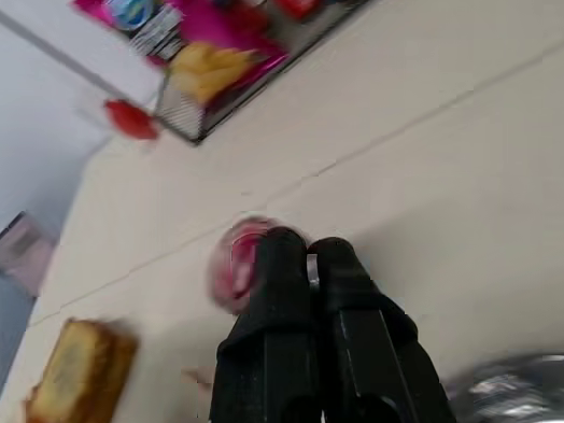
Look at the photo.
> Tell me the distance from the viewpoint to the point at (553, 309). Measure in centimetres. Answer in JSON.
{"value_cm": 18.3}
> Give the depth of the point at (177, 29) relative to the camera. Measure in centimetres. Answer in JSON.
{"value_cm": 41.7}
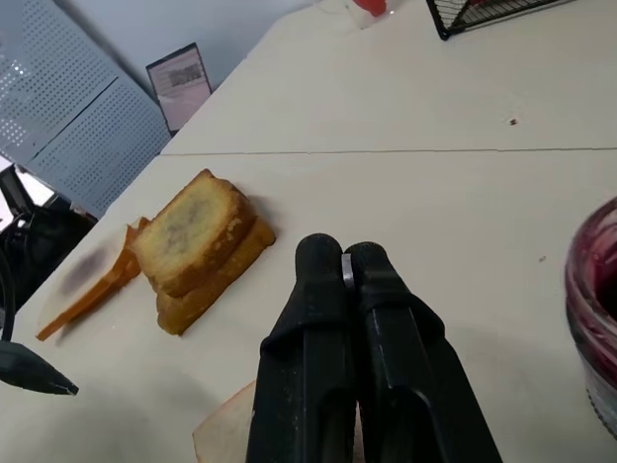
> Tell me the distance from the viewpoint to the point at (25, 445). Measure in centimetres. Answer in JSON.
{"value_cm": 30.7}
> Give the depth of the point at (519, 432) relative to the camera. Measure in centimetres. Answer in JSON.
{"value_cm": 14.5}
